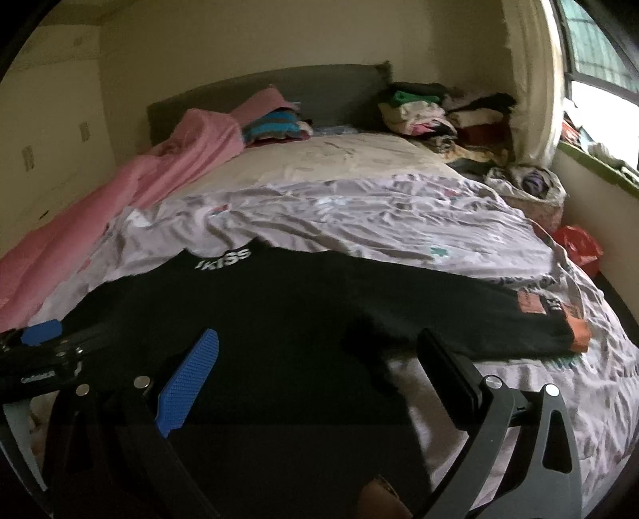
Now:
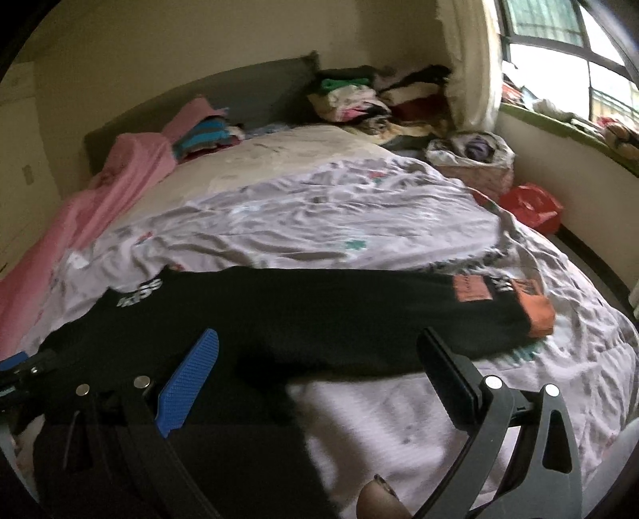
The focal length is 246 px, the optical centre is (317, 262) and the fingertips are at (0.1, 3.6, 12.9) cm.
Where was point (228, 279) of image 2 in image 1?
[326, 261]
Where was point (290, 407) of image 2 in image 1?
[393, 378]
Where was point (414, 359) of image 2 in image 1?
[491, 350]
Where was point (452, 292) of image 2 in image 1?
[516, 304]
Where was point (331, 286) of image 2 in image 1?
[423, 282]
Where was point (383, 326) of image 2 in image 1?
[468, 321]
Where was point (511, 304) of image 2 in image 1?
[559, 321]
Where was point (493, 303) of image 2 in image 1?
[547, 318]
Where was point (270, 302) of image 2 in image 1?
[371, 287]
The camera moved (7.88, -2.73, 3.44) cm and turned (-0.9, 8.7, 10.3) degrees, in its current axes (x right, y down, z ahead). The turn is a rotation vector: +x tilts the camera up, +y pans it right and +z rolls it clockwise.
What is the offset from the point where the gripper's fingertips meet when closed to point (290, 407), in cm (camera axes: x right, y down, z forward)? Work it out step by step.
Same point in image 1: (393, 378)
Lens distortion: too large to triangulate
Depth by eye ≈ 17.7 cm
Right of the camera ≈ -2.3 cm
Down from the camera ≈ 12.0 cm
From the fingertips = (right, down, depth) - fingertips = (-2.3, 12.0, 17.7) - (0.1, 3.6, 12.9) = (-2.4, 8.4, 4.8) cm
Between the fingers? no
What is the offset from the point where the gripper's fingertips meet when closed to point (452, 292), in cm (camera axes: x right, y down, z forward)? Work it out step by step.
Same point in image 1: (516, 304)
Lens distortion: too large to triangulate
Depth by eye ≈ 24.8 cm
Right of the camera ≈ 15.3 cm
Down from the camera ≈ 3.5 cm
From the fingertips = (right, down, depth) - fingertips = (15.3, 3.5, 24.8) - (0.1, 3.6, 12.9) = (15.2, -0.1, 11.9) cm
Between the fingers? no
